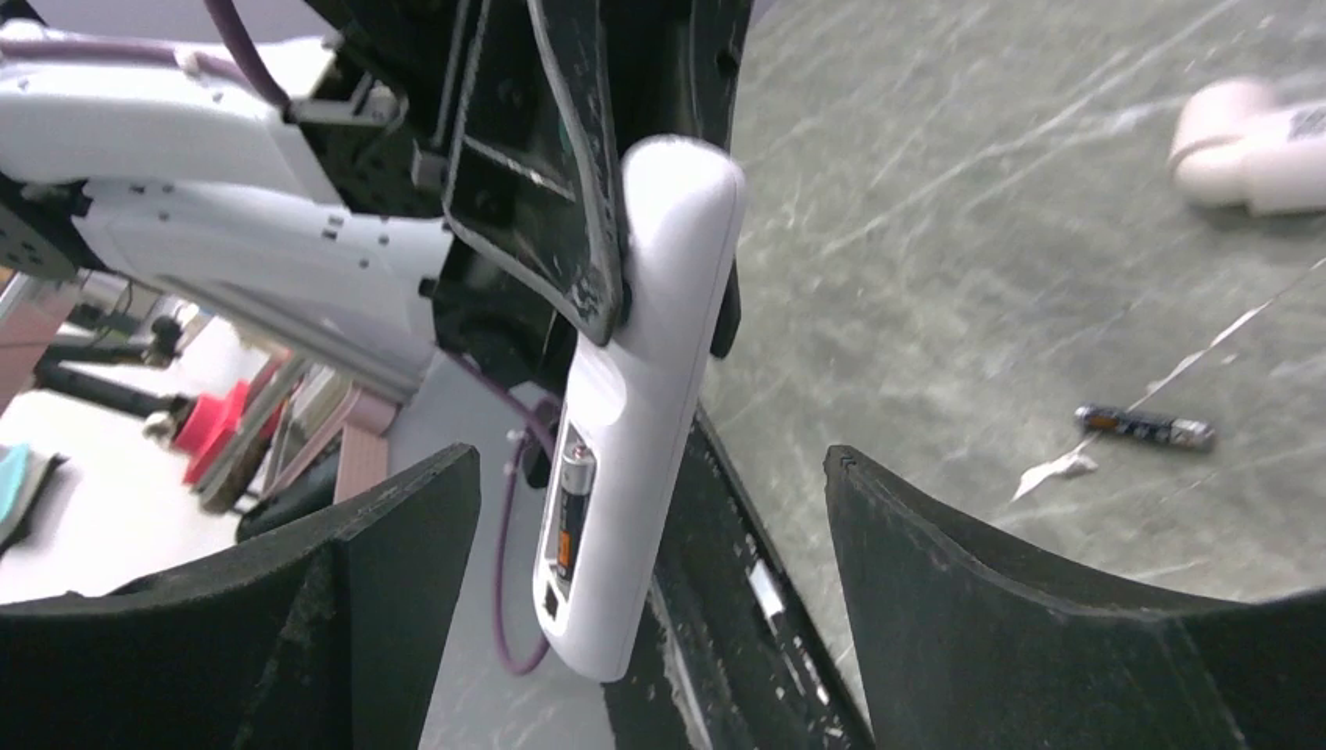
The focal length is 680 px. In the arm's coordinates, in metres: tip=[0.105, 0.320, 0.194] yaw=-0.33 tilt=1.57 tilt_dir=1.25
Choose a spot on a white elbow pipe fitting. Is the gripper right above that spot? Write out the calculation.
White elbow pipe fitting: at (1250, 141)
Spot straight below the gripper: (985, 655)
Offset right in the picture ≈ 0.154 m
Offset up in the picture ≈ 0.139 m
Picture right, in the arm's axes = (cos(yaw), sin(yaw)) = (cos(-0.33), sin(-0.33)) = (0.946, -0.324)
Picture up, in the arm's axes = (-sin(yaw), cos(yaw)) = (0.324, 0.946)
Move = offset right * picture right + offset up * picture up = 0.154 * (0.946, -0.324) + 0.139 * (0.324, 0.946) = (0.191, 0.082) m
Goal = tip + move = (0.105, 0.320) + (0.191, 0.082) = (0.296, 0.402) m
Length of the move = sqrt(0.191^2 + 0.082^2) = 0.208 m
Lined up (within 0.02 m)? 0.208 >= 0.02, so no
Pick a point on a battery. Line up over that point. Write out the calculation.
Battery: at (1157, 428)
Spot straight below the gripper: (985, 655)
Offset right in the picture ≈ 0.085 m
Offset up in the picture ≈ 0.060 m
Picture right, in the arm's axes = (cos(yaw), sin(yaw)) = (cos(-0.33), sin(-0.33)) = (0.946, -0.324)
Picture up, in the arm's axes = (-sin(yaw), cos(yaw)) = (0.324, 0.946)
Move = offset right * picture right + offset up * picture up = 0.085 * (0.946, -0.324) + 0.060 * (0.324, 0.946) = (0.100, 0.029) m
Goal = tip + move = (0.105, 0.320) + (0.100, 0.029) = (0.205, 0.349) m
Length of the move = sqrt(0.100^2 + 0.029^2) = 0.104 m
Lined up already (within 0.02 m)? 0.104 >= 0.02, so no
